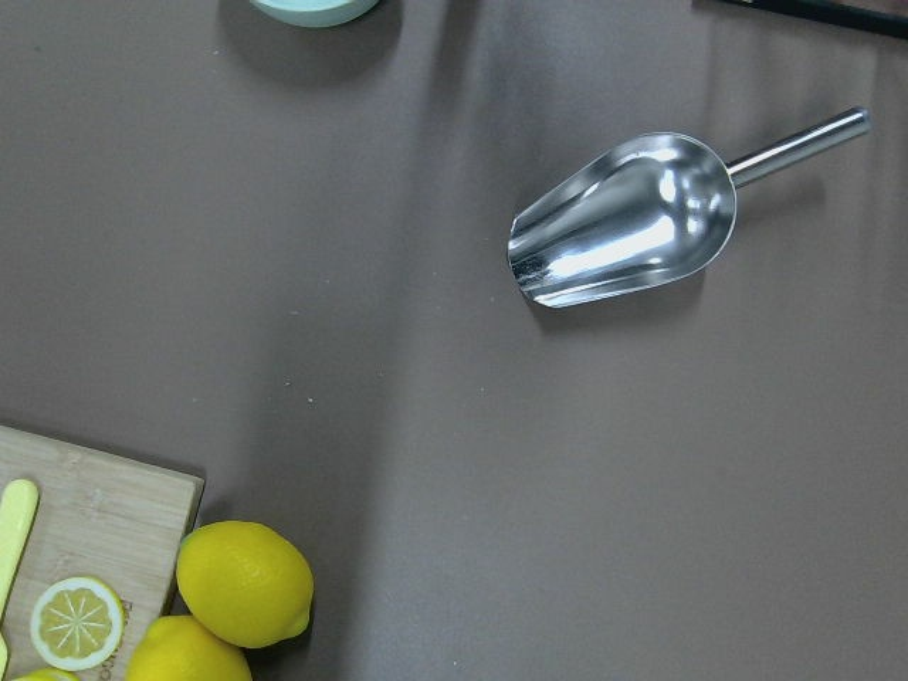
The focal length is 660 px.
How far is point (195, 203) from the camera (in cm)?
46.5
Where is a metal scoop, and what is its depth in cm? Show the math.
Position in the image: (644, 216)
Edge pixels: (670, 133), (712, 259)
Apparent span = √((712 - 670)² + (259 - 133)²) = 133 px
Real span ≈ 8.6 cm
Distance from the camera = focal length · real span / apparent span = 660 · 8.6 / 133 = 42.7 cm
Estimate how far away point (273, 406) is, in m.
0.45
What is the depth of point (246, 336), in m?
0.46
